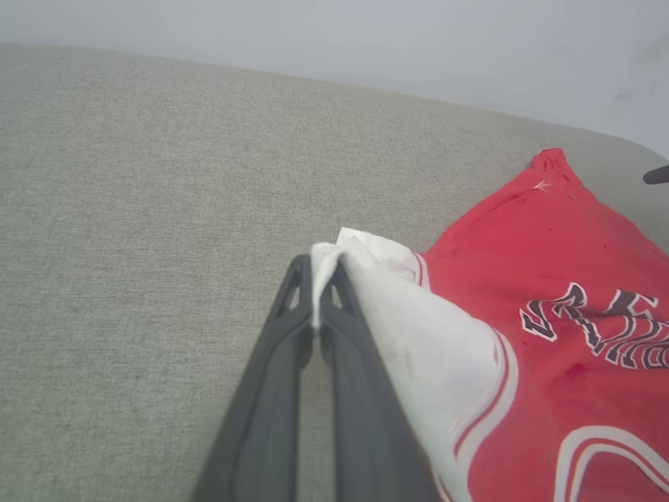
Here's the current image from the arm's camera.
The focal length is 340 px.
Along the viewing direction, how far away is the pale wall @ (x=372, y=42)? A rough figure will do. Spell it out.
Fifty-three centimetres.
